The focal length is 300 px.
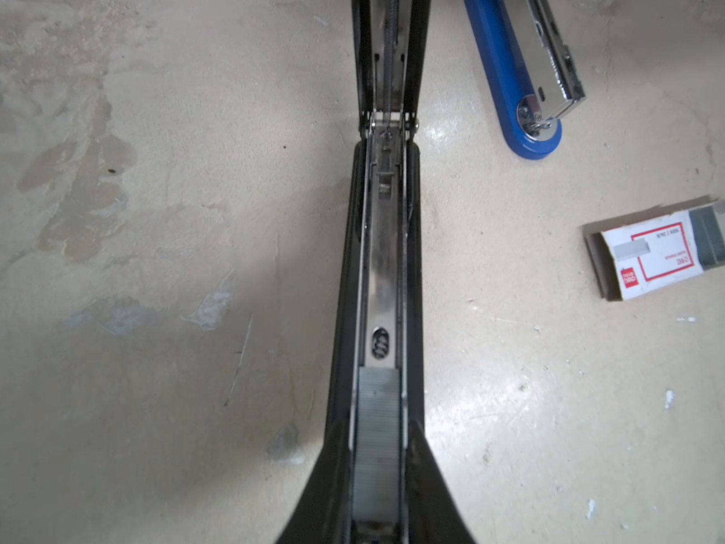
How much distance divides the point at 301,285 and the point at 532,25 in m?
0.186

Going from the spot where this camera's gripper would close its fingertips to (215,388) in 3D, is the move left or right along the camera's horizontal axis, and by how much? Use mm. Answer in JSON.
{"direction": "left", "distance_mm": 71}

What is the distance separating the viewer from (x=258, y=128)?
16.2cm

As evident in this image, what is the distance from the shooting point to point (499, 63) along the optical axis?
0.181m

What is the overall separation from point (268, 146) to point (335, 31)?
0.078m

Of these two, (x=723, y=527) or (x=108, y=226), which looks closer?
(x=108, y=226)

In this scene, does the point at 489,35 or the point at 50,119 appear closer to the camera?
the point at 50,119

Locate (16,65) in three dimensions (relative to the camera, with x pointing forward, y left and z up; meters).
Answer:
(0.148, 0.165, 0.092)

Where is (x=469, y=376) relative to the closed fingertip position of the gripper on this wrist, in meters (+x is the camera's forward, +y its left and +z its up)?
(0.068, -0.055, -0.004)

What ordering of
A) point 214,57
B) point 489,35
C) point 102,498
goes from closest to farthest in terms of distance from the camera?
point 102,498, point 214,57, point 489,35

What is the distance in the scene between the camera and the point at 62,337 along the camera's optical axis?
139 millimetres

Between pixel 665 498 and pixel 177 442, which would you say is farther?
pixel 665 498

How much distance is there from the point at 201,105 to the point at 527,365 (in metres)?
0.219

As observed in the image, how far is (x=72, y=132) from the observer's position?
149mm

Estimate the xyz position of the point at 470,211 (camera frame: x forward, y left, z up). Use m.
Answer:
(0.175, -0.063, 0.034)

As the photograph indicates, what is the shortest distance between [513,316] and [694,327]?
131mm

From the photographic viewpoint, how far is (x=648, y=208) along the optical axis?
195 millimetres

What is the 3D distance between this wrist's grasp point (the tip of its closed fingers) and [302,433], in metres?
0.066

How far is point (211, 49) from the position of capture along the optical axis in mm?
163

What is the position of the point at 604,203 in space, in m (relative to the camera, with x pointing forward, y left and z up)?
(0.190, -0.157, 0.042)

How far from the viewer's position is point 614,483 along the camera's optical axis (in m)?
0.170

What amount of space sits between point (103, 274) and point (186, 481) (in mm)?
95

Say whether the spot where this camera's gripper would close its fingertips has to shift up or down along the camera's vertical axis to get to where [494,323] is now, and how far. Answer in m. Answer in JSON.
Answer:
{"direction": "up", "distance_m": 0.021}

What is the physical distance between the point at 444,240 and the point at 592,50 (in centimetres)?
17.7

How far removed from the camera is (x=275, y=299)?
0.154 meters

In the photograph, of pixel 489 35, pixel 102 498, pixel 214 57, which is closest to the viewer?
pixel 102 498

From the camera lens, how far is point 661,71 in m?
0.211
